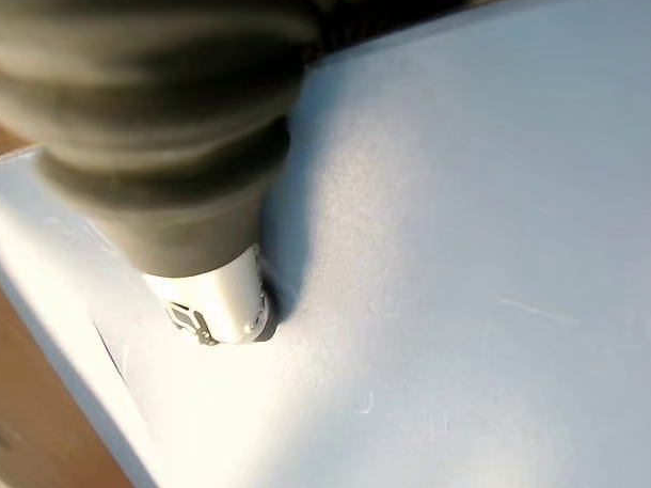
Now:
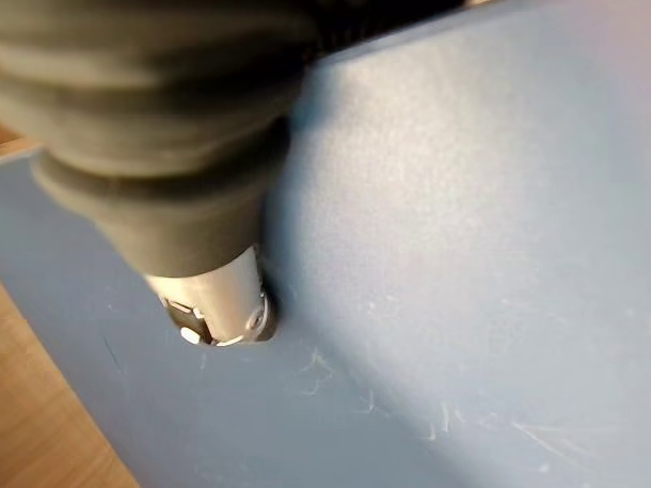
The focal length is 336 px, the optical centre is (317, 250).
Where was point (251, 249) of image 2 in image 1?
on the gripper
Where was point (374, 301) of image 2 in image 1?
moved
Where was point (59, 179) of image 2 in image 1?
on the gripper
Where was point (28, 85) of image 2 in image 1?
on the gripper
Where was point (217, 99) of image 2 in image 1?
on the gripper
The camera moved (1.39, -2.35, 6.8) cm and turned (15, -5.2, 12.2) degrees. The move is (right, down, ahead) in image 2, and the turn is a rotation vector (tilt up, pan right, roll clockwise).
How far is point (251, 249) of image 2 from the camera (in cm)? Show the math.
In image 1: it moves with the camera, so can't triangulate
Estimated depth ≈ 8.7 cm
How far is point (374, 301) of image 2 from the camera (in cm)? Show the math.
In image 1: it moved, so can't triangulate
Estimated depth ≈ 8.3 cm
